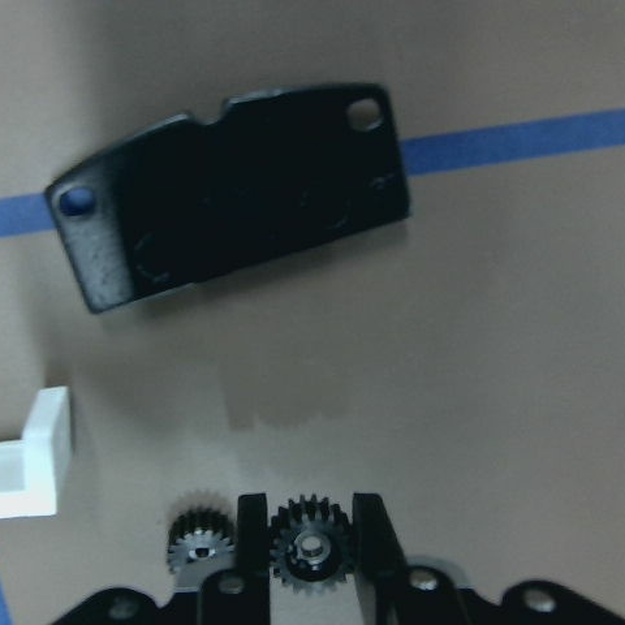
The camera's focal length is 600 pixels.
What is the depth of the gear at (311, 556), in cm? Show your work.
Actual span: about 2.2 cm
Opposite edges: (311, 496), (311, 590)
Apparent span = 590 - 496 = 94 px
Distance from the camera = focal length * actual span / apparent span = 600 * 2.2 / 94 = 14.0 cm
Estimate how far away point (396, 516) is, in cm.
19.7
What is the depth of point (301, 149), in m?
0.151
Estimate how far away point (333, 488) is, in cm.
19.2
